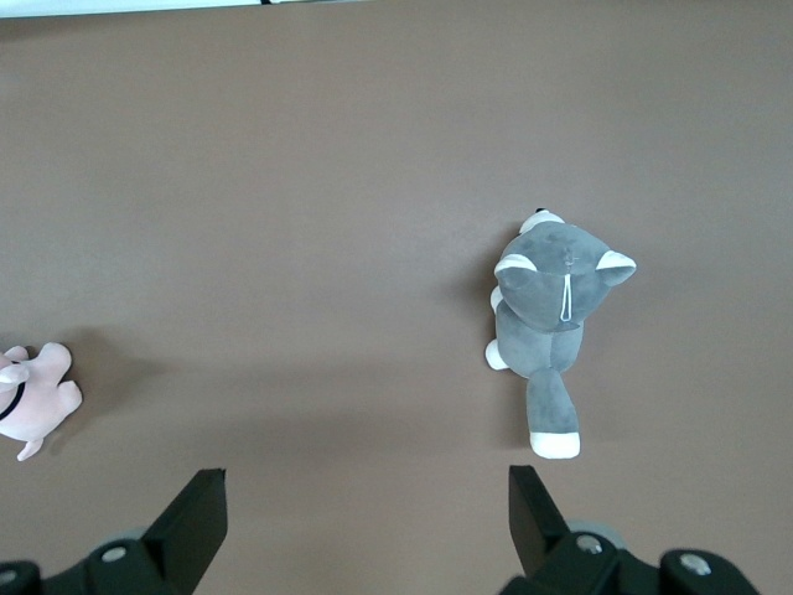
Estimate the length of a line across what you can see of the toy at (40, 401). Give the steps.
Real size ≈ 12.6 cm
Opposite edges: (40, 353), (40, 448)
Size in pixels = 448 - 353 = 95 px
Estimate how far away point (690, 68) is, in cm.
61.3
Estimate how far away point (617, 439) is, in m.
0.626
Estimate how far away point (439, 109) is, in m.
0.621
